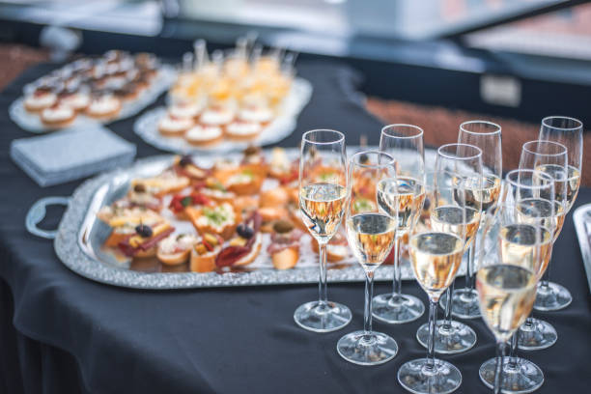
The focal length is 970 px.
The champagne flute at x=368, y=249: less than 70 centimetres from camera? No.
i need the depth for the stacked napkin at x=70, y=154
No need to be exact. Approx. 145 centimetres.
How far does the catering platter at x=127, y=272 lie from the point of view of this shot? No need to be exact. Approx. 111 centimetres.
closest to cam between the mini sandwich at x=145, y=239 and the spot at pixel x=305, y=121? The mini sandwich at x=145, y=239.
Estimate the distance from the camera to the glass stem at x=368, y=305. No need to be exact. Approx. 97 centimetres.
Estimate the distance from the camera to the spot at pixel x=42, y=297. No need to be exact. Approx. 111 centimetres.
